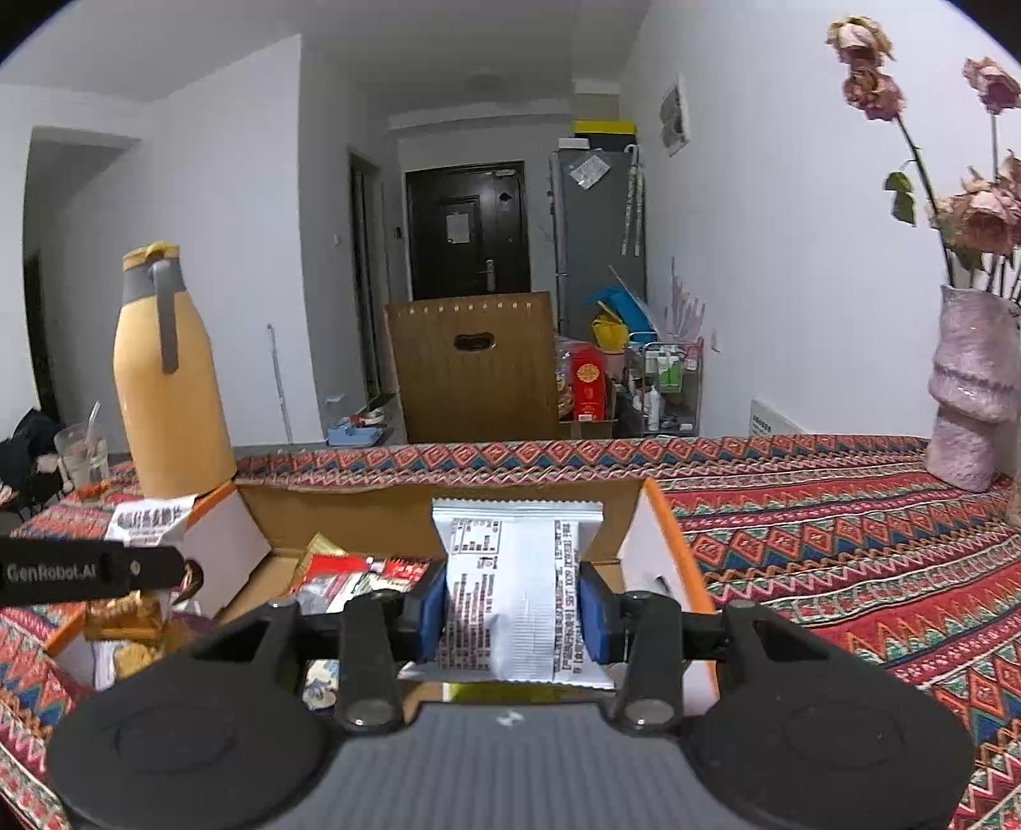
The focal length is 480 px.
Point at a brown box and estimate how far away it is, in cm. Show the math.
Position in the image: (473, 364)
Opposite edges: (396, 375), (556, 364)
Apparent span = √((556 - 396)² + (375 - 364)²) = 160 px
Actual span ≈ 37.5 cm
Distance from the camera = focal length · actual span / apparent span = 480 · 37.5 / 160 = 112.5 cm
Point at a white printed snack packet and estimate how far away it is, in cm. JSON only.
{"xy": [517, 594], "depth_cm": 12.8}
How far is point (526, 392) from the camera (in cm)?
111.7
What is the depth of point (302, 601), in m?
0.241
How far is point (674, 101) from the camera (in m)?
1.597
